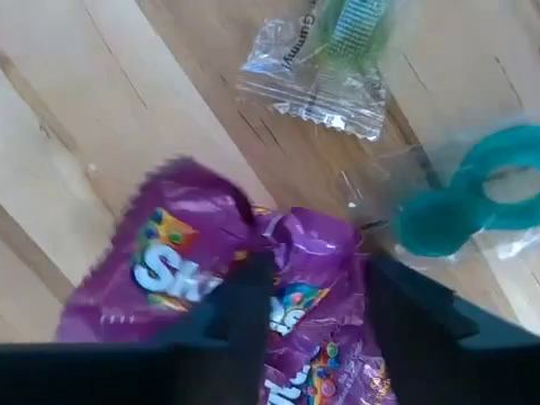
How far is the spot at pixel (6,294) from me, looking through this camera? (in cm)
around 15.3 cm
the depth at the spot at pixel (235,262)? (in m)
around 0.103 m
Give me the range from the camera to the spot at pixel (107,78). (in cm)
around 10.8 cm
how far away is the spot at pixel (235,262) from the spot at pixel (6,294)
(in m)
around 0.111 m
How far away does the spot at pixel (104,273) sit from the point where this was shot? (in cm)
around 12.0 cm
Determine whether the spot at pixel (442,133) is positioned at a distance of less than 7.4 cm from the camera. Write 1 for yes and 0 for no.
0
